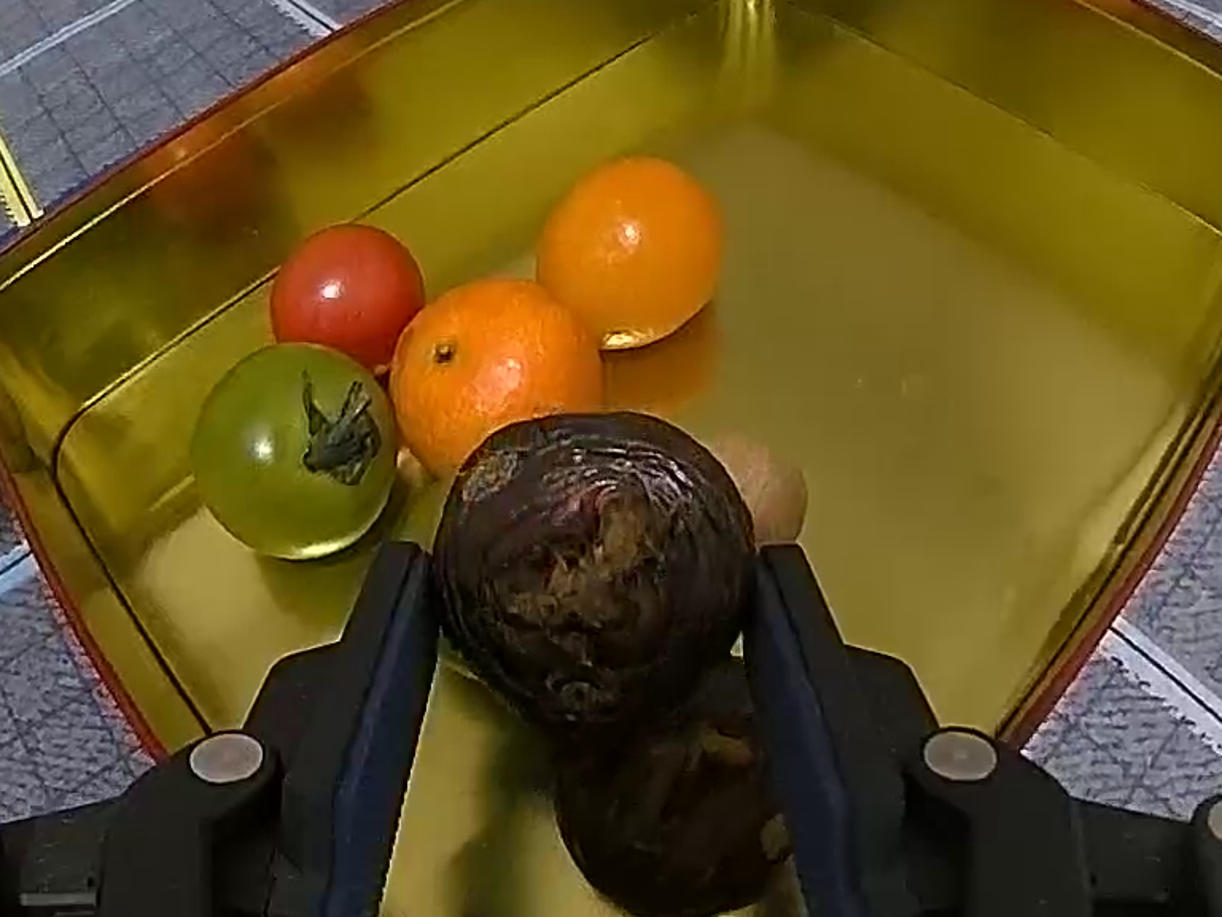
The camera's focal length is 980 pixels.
grip width for the dark brown wrinkled fruit at pixel column 594, row 548 (centimeters) ... 3.7
the mandarin at pixel column 497, row 354 depth value (centimeters) ... 15.8
estimated 3D distance, the red tomato at pixel column 347, row 290 to the mandarin at pixel column 497, row 354 (centimeters) ... 3.5
